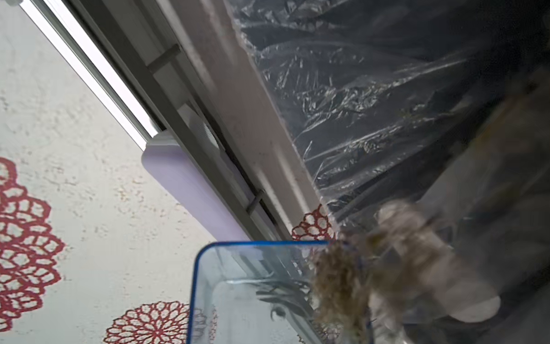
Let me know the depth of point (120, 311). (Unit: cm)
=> roughly 48.7 cm
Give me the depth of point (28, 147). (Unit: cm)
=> roughly 32.8 cm
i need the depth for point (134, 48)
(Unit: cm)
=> roughly 20.7 cm
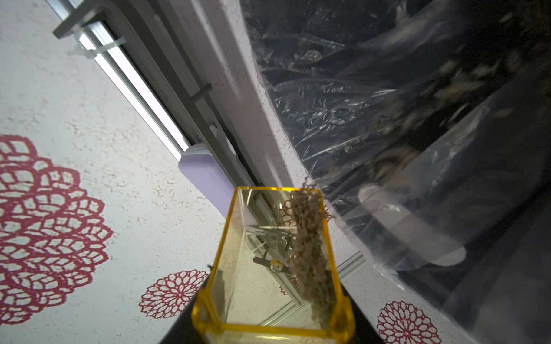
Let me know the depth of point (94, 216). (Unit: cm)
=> roughly 31.9 cm
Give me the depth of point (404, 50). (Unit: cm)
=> roughly 15.3 cm
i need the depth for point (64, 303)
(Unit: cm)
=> roughly 36.8 cm
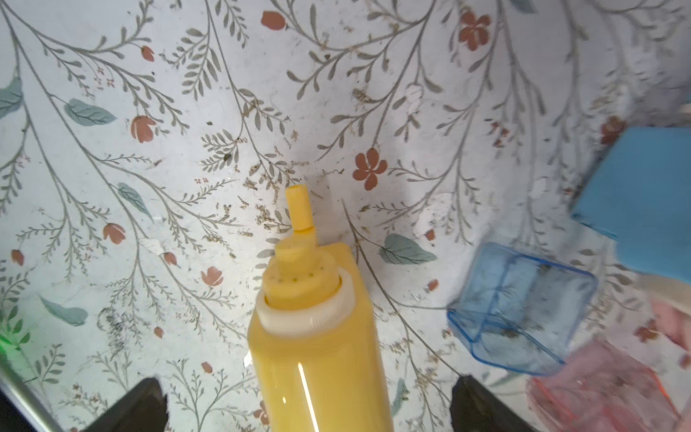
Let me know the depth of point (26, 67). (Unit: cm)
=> roughly 13.0 cm
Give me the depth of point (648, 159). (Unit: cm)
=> roughly 15.0 cm
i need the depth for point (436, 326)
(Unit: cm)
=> roughly 19.4 cm
